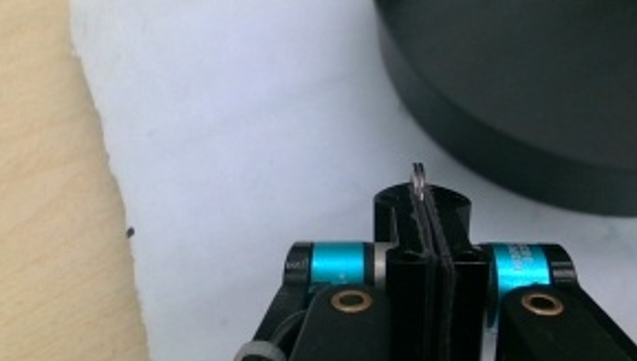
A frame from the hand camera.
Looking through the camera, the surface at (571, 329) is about 2.4 inches away.
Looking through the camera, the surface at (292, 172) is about 6.1 inches away.
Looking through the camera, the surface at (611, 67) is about 5.8 inches away.
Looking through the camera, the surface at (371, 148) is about 6.1 inches away.
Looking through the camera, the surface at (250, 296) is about 5.6 inches away.
